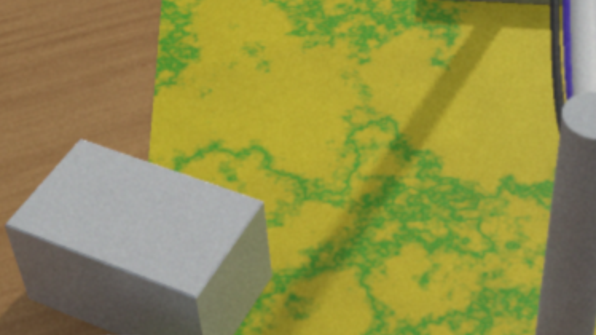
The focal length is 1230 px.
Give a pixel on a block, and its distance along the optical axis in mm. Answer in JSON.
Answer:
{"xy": [142, 249], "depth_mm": 470}

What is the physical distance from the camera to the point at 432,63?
0.606 metres

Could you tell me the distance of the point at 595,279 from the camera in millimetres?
270

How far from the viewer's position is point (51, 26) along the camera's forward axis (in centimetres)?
64.5

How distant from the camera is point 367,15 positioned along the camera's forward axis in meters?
0.635

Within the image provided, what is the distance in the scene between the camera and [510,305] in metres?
0.500

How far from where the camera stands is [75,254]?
1.551 feet

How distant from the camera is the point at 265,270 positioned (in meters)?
0.508
